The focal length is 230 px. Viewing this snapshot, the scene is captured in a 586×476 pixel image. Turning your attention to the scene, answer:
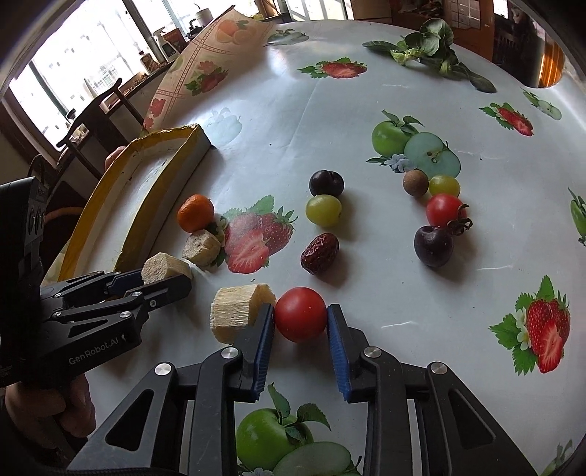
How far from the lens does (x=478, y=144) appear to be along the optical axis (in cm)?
15.8

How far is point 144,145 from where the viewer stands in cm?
28.3

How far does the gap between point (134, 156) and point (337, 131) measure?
341 mm

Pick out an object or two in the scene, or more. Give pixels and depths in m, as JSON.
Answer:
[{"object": "red tomato", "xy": [300, 314], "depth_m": 0.109}]

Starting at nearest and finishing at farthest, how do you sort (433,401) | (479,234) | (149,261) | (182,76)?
1. (433,401)
2. (479,234)
3. (149,261)
4. (182,76)

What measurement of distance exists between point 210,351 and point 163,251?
0.388 feet

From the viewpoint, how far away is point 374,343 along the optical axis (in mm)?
122

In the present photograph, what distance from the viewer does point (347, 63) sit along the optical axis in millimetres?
235

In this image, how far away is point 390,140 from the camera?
18.4cm

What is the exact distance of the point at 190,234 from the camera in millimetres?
202

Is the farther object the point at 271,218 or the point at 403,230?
the point at 271,218

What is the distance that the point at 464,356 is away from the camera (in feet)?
0.323

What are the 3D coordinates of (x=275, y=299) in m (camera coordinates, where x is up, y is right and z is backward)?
(-0.030, -0.015, -0.139)

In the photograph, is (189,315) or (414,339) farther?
(189,315)

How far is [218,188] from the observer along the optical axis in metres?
0.220

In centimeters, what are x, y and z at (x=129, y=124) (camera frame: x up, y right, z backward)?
(66.8, -88.3, -78.9)

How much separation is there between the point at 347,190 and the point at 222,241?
0.371 ft

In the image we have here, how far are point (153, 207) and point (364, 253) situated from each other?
0.202 metres
